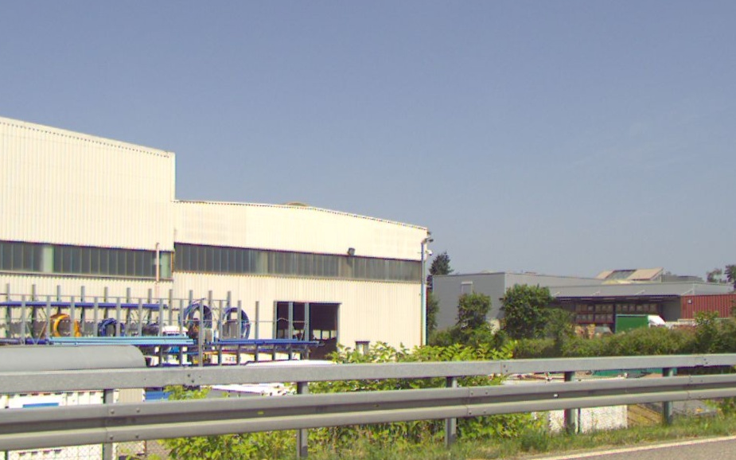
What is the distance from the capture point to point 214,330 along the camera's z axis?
1494 inches

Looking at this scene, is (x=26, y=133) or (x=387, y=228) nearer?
(x=26, y=133)

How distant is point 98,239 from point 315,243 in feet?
47.0

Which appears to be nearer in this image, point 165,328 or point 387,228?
point 165,328

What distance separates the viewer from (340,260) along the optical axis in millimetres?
49890

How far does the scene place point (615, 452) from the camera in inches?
323

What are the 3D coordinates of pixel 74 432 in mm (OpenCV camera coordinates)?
(-2266, 1494, 5707)

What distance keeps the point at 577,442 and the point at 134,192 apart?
34.9 m

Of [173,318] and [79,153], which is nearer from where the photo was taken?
[173,318]

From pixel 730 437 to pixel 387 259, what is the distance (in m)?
43.2

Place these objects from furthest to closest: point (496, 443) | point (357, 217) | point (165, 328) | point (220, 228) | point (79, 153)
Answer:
point (357, 217), point (220, 228), point (79, 153), point (165, 328), point (496, 443)

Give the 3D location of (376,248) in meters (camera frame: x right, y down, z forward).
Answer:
(0.45, 1.20, 52.00)

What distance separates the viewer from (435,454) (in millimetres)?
7592

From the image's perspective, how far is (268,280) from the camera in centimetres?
4583

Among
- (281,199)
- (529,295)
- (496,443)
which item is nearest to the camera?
(496,443)

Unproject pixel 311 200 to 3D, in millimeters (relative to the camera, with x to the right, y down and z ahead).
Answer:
(-3566, -1710, 48440)

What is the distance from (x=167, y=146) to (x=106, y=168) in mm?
3879

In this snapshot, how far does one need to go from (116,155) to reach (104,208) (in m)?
2.78

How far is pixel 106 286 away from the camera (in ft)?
127

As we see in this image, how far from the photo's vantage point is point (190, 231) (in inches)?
1667

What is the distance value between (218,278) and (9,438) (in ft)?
126

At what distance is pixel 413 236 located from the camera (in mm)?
54383

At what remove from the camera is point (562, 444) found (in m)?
8.51
